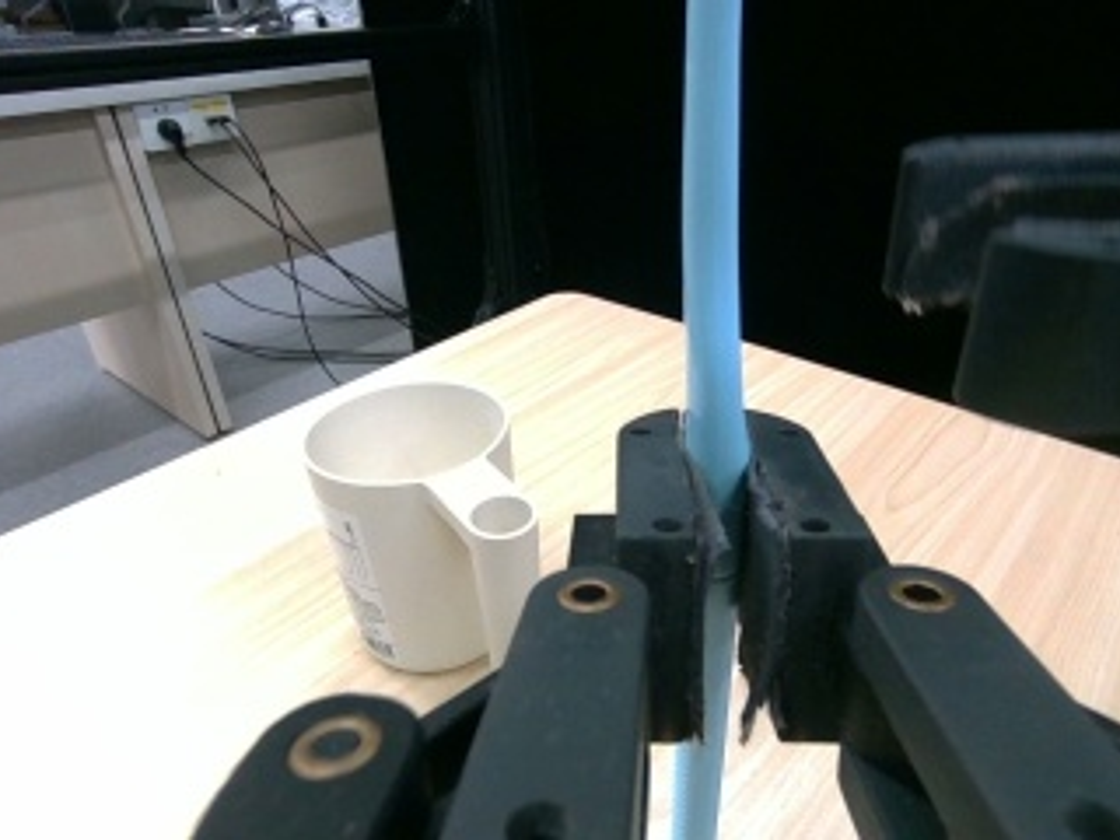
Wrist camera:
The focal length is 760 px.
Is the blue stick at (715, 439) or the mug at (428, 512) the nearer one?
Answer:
the blue stick
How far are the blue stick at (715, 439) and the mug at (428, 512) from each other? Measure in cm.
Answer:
18.7 centimeters
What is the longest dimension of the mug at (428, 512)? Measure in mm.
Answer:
114 millimeters
